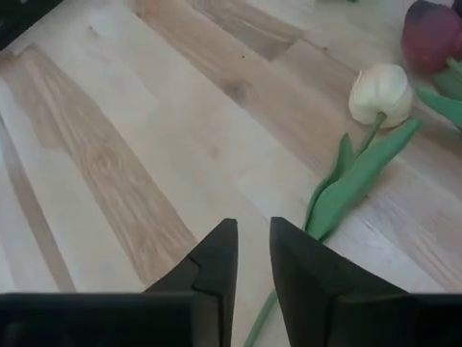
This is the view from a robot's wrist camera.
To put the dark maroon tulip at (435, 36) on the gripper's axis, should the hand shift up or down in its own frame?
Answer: up
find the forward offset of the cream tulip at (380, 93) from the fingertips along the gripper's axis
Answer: about 9.6 centimeters
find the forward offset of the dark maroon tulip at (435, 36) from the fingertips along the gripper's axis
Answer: about 11.0 centimeters
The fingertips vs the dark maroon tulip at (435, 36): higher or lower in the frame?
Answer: lower
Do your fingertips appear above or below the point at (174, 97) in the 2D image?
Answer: below
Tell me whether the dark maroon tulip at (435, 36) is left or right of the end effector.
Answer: right
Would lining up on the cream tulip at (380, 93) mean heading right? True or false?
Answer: true
